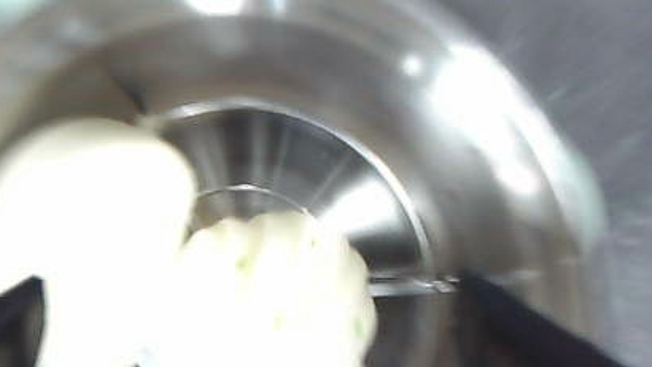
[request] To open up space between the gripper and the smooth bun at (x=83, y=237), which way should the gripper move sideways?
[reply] right
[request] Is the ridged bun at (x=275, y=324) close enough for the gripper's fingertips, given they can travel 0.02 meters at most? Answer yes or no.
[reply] no
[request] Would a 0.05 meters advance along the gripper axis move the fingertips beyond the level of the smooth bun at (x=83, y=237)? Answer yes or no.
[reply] yes
